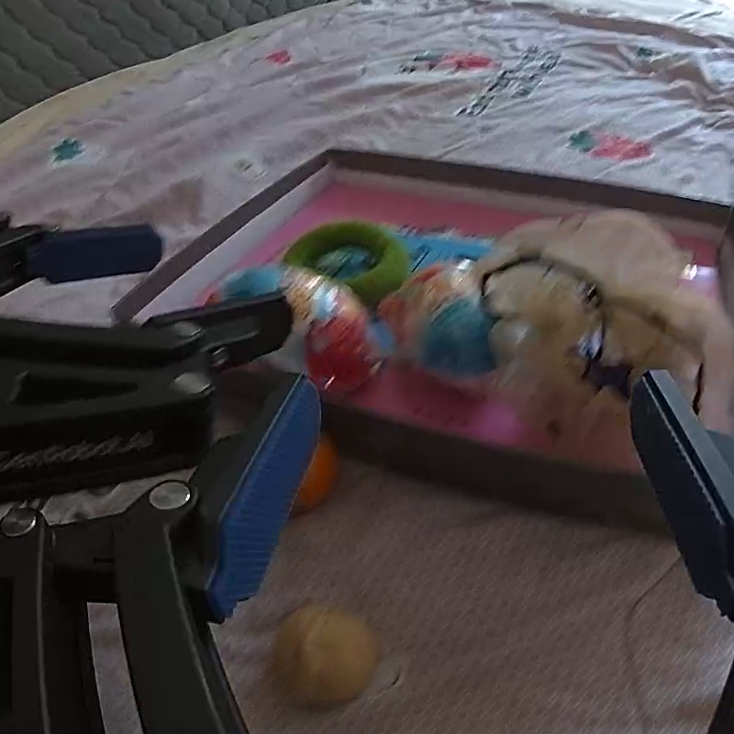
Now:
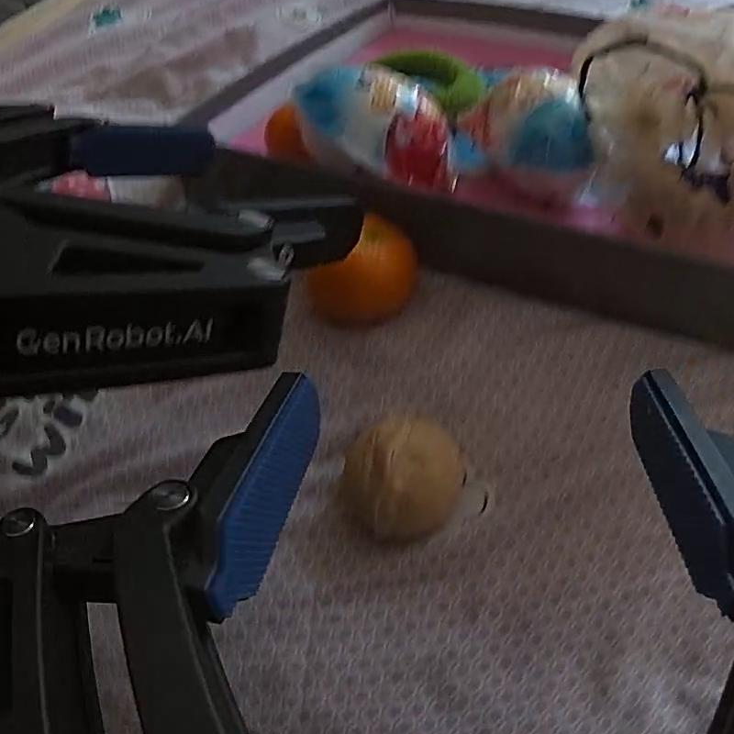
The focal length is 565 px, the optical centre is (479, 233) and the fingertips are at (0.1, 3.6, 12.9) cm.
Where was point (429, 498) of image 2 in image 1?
[342, 678]
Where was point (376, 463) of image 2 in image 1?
[296, 649]
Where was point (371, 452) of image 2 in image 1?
[291, 640]
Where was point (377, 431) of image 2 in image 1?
[298, 620]
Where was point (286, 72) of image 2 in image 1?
[226, 242]
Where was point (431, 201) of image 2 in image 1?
[344, 409]
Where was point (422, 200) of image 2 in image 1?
[336, 408]
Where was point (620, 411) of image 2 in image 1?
[521, 596]
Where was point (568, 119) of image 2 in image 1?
[474, 322]
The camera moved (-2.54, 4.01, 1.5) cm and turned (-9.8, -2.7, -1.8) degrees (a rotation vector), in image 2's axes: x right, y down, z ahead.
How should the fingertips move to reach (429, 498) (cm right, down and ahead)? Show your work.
Same point in image 1: (342, 678)
Lens distortion: too large to triangulate
Depth by eye ~ 13.5 cm
Right of the camera ~ -1.3 cm
Down from the camera ~ 6.9 cm
Offset = (right, down, depth) - fingertips = (-1.3, 6.9, 13.5) - (0.1, 3.6, 12.9) = (-1.4, 3.3, 0.6) cm
Between the fingers? no
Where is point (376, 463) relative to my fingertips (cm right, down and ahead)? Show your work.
Same point in image 1: (296, 649)
Lens distortion: too large to triangulate
Depth by eye ~ 13.7 cm
Right of the camera ~ -2.7 cm
Down from the camera ~ 6.0 cm
Offset = (right, down, depth) - fingertips = (-2.7, 6.0, 13.7) - (0.1, 3.6, 12.9) = (-2.8, 2.4, 0.8) cm
Between the fingers? no
